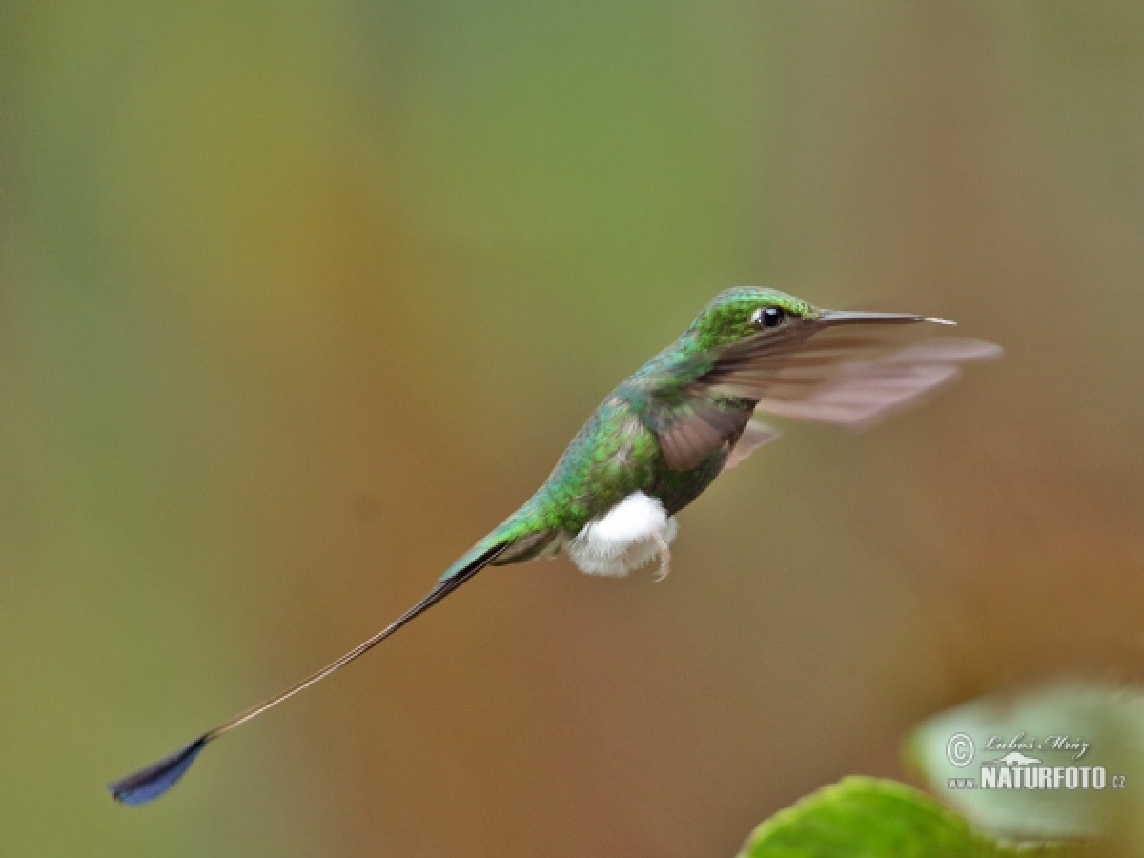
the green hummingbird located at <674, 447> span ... 12.5 centimetres.
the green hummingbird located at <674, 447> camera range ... 22.6 centimetres.
